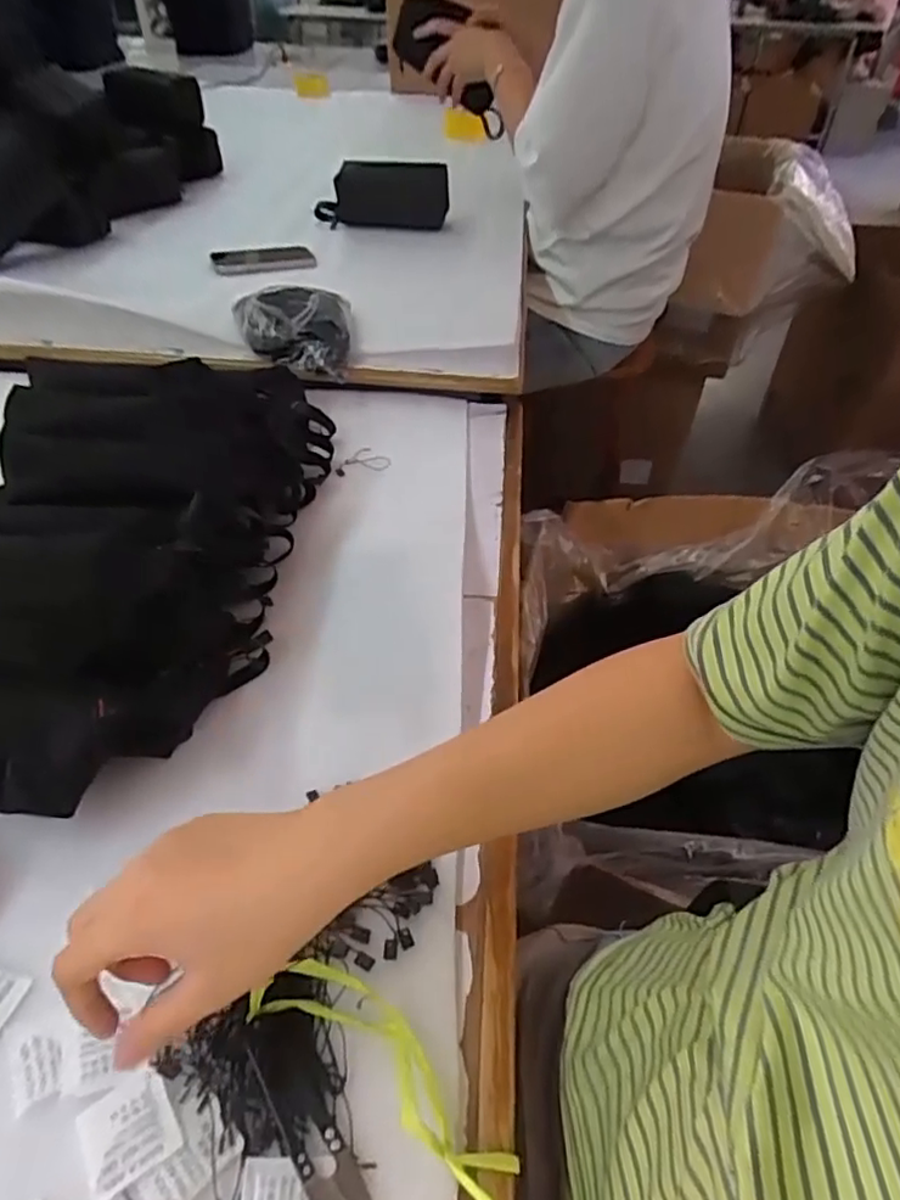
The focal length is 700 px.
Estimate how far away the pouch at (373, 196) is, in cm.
114.6
